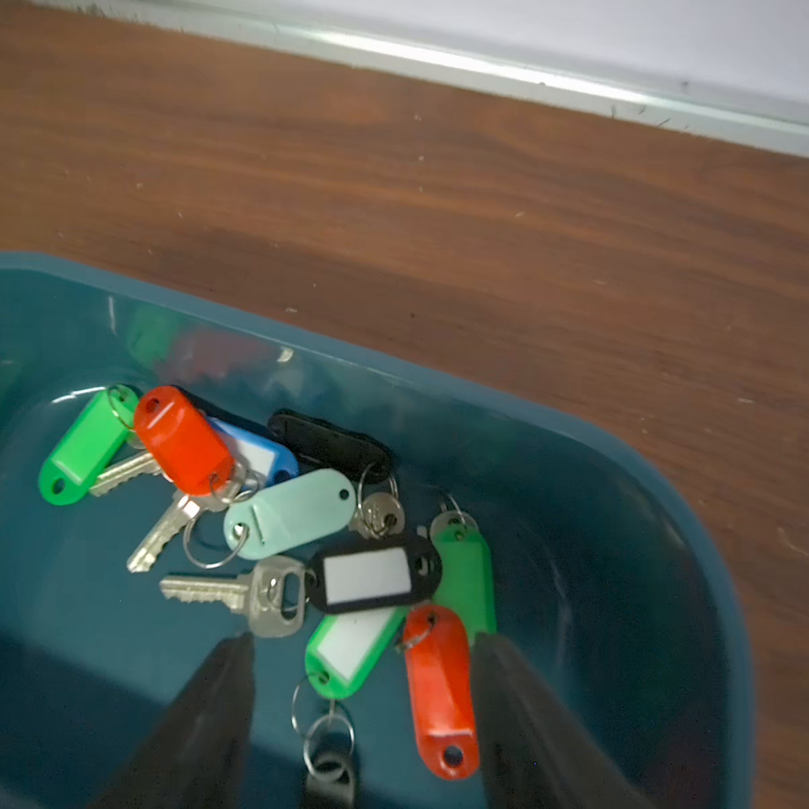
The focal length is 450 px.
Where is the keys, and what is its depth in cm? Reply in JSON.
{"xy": [270, 602], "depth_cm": 16.9}
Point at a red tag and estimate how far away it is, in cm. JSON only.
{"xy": [439, 690], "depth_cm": 15.3}
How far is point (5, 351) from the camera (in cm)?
16.6
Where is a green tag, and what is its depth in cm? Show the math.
Location: (352, 648)
Edge pixels: (322, 621), (377, 661)
Size in pixels = √((377 − 322)² + (661 − 621)²) = 68 px
Actual size ≈ 2.3 cm
Distance = focal length × actual size ÷ size in pixels = 450 × 2.3 ÷ 68 = 15.2 cm
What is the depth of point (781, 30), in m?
0.210
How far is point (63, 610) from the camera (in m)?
0.172
